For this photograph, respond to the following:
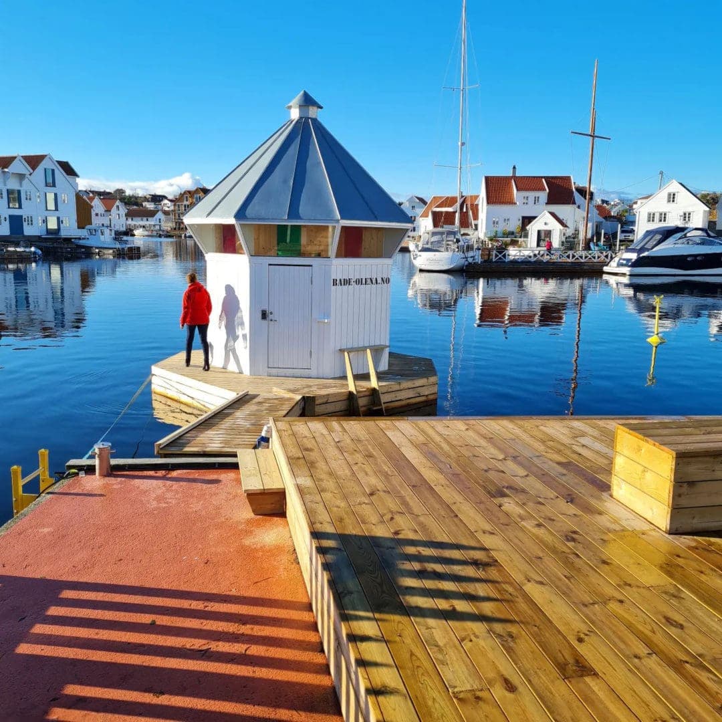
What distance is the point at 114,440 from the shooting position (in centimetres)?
1226

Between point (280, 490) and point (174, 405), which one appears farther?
point (174, 405)

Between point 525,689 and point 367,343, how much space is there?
10334 millimetres

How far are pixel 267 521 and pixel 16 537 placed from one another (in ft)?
7.82

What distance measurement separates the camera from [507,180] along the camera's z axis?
79250mm

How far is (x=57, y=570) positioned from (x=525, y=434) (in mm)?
4931

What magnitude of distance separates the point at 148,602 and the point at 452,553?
2433 millimetres

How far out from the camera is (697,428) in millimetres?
5441

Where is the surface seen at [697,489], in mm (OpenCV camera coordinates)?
(2555, 972, 4965)

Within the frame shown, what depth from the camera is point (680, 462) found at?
15.9ft

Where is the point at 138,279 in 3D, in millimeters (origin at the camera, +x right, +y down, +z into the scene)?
(-16556, -6050, 48719)

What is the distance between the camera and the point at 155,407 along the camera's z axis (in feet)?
44.8

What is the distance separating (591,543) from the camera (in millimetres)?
4820

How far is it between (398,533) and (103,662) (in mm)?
2222

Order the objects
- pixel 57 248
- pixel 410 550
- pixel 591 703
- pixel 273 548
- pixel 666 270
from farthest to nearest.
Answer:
pixel 57 248 > pixel 666 270 > pixel 273 548 > pixel 410 550 > pixel 591 703

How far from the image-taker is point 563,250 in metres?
64.1

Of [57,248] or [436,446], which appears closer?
[436,446]

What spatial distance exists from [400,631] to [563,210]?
7764 cm

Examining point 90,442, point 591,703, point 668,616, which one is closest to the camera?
point 591,703

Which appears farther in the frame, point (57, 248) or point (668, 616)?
point (57, 248)

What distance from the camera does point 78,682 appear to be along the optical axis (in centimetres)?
423

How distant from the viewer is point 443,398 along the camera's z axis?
16188 mm

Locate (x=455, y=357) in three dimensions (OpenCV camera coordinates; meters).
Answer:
(3.10, -0.12, 21.47)
